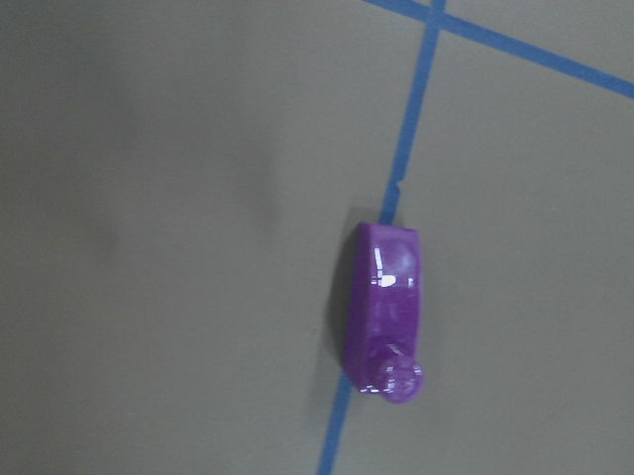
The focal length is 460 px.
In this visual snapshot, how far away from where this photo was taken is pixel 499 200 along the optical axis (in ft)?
0.986

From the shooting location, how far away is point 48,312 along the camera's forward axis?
0.250 meters

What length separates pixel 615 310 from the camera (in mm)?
328

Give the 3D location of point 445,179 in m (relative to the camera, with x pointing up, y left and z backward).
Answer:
(0.038, -0.081, -0.291)

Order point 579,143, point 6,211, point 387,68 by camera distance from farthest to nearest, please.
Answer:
point 579,143 > point 387,68 > point 6,211

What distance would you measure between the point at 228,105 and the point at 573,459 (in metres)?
0.341

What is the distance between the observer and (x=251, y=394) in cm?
27.8

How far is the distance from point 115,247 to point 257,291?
0.270 ft

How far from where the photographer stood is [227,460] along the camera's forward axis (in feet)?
0.916

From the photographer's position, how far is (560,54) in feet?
0.979

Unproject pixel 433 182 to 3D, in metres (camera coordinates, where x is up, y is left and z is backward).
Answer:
(0.036, -0.073, -0.290)

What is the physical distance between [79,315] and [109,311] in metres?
0.015

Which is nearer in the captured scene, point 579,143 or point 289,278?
point 289,278

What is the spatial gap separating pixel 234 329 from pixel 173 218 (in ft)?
0.241

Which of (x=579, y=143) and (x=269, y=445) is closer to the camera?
(x=269, y=445)

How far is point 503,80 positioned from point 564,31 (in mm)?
54

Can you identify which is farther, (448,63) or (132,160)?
(448,63)

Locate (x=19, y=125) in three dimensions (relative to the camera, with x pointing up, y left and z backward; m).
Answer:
(0.060, 0.155, -0.238)

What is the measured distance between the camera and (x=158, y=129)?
253 millimetres

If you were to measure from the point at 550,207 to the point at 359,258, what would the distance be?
0.458 feet

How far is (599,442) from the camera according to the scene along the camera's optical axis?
0.336 metres

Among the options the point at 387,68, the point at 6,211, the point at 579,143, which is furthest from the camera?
the point at 579,143

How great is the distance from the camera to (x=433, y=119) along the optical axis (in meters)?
0.286
